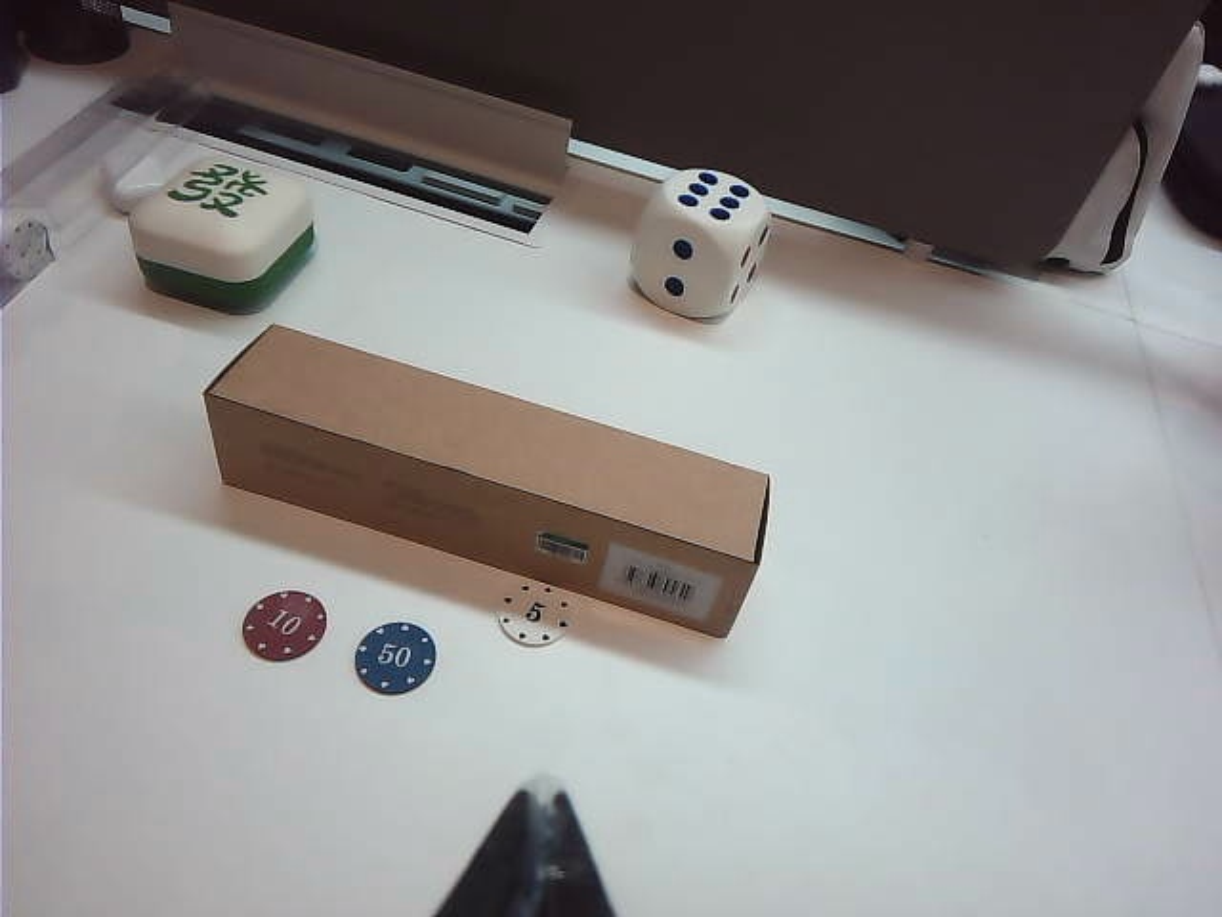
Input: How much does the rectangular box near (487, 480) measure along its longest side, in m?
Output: about 0.290 m
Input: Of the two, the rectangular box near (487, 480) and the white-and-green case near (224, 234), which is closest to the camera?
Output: the rectangular box
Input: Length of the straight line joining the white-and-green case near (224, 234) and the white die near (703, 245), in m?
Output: about 0.315 m
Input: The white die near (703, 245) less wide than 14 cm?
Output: yes
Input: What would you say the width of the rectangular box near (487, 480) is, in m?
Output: about 0.090 m
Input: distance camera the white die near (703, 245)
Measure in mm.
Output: about 618 mm
